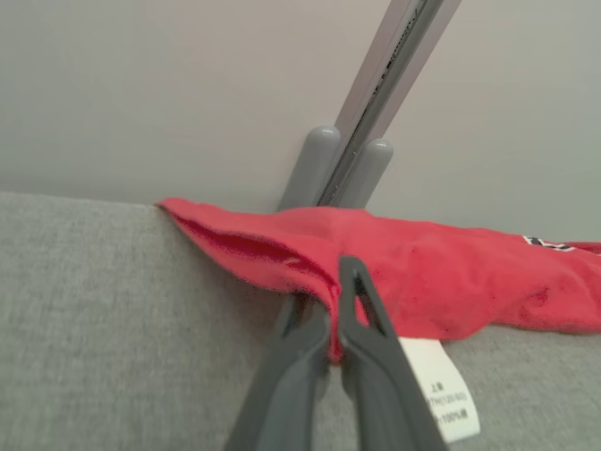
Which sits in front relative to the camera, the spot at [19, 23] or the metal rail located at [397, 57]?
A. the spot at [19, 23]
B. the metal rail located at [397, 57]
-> A. the spot at [19, 23]
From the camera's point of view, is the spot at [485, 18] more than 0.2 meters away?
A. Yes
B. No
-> A. Yes
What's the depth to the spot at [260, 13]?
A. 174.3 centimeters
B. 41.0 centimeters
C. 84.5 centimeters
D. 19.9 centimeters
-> B. 41.0 centimeters
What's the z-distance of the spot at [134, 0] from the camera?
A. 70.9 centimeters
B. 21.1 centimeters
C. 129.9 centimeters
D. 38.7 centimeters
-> D. 38.7 centimeters
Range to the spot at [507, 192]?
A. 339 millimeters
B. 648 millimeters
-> B. 648 millimeters
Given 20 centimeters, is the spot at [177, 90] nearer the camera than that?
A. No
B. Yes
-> A. No
